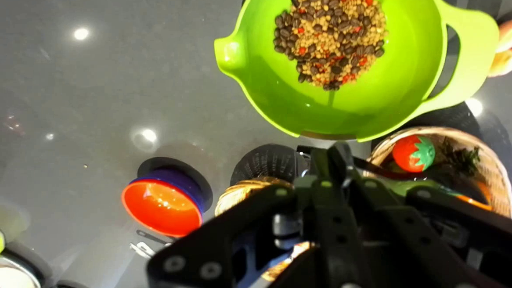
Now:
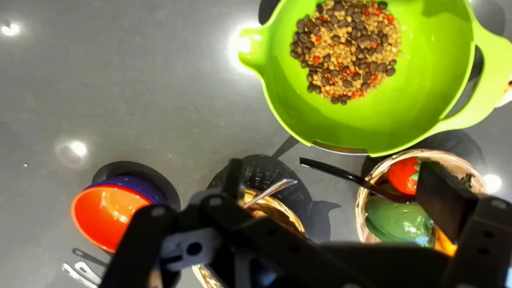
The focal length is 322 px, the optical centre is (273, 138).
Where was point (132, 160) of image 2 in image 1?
[165, 156]
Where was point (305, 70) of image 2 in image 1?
[294, 61]
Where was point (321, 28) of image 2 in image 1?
[301, 20]
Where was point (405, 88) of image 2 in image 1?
[396, 67]
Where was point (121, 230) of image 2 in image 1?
[166, 215]
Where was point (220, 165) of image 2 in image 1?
[238, 155]
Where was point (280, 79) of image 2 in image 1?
[268, 75]
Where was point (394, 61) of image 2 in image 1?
[381, 41]
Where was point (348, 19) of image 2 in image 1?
[325, 7]
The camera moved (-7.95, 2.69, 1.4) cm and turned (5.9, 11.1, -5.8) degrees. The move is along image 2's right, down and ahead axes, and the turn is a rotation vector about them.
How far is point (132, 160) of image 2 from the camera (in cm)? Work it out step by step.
Same point in image 1: (165, 156)
Lens distortion: small
Without the rotation = (165, 156) rotated by (-5.9, -11.1, 5.8) degrees = (85, 177)
Disparity in x = 85 − 132 = -47 px
Pixels from centre = 85 − 273 = -188 px
Depth = (focal length × move right − pixels from centre × move ahead) / disparity = (322 × (-7.95) − (-188) × 1.4) / (-47) = (-2559.9 − (-263.2)) / (-47) = -2296.7 / (-47) = 48.9 cm
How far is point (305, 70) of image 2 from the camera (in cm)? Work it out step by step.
Same point in image 1: (294, 61)
Lens distortion: small
Without the rotation = (294, 61) rotated by (-5.9, -11.1, 5.8) degrees = (238, 94)
Disparity in x = 238 − 305 = -67 px
Pixels from centre = 238 − 273 = -35 px
Depth = (focal length × move right − pixels from centre × move ahead) / disparity = (322 × (-7.95) − (-35) × 1.4) / (-67) = (-2559.9 − (-49)) / (-67) = -2510.9 / (-67) = 37.5 cm
